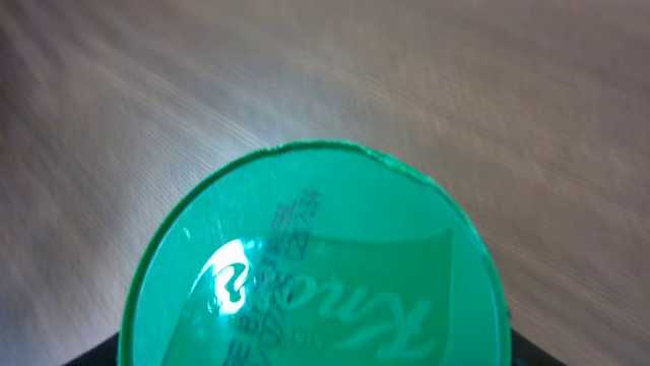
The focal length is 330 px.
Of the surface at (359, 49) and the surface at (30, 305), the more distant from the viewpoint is the surface at (359, 49).
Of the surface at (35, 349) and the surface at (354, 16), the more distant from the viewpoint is the surface at (354, 16).
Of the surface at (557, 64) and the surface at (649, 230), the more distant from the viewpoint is the surface at (557, 64).
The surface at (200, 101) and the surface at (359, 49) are 4.1 inches apart.
